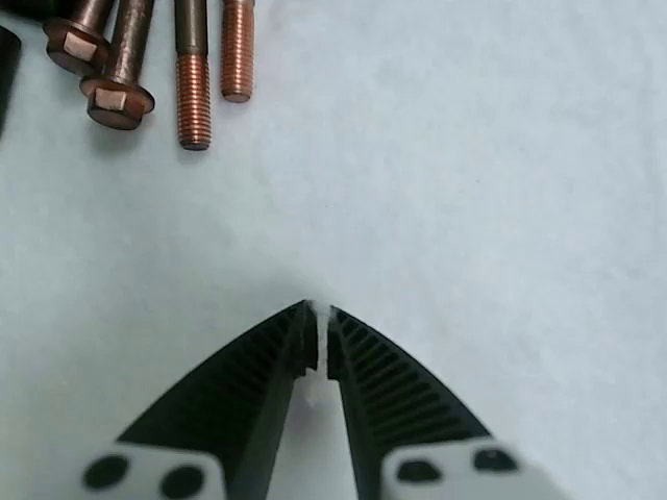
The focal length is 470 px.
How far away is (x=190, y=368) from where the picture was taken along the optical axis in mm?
143

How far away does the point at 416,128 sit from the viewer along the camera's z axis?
0.473 feet

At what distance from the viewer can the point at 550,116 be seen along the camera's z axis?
0.141 meters

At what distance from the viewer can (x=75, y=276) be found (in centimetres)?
14.7

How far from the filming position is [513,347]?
5.31 inches

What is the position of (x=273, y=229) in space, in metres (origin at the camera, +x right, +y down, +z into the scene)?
(-0.021, -0.006, 0.144)

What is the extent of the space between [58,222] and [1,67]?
0.054 m

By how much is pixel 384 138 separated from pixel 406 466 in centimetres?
9.7

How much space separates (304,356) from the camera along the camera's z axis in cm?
12.3

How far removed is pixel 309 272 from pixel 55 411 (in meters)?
0.088

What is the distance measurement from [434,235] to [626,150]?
6.1cm

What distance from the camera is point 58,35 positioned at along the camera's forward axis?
5.49 inches

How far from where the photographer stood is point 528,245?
13.7 cm

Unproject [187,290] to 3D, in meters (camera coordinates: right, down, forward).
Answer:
(-0.048, 0.012, 0.144)

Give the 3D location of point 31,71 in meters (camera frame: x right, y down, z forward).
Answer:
(-0.104, -0.060, 0.157)

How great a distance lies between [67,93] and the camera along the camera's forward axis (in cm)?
15.5

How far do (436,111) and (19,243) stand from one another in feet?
0.453

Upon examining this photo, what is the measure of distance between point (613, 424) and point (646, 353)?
0.022m
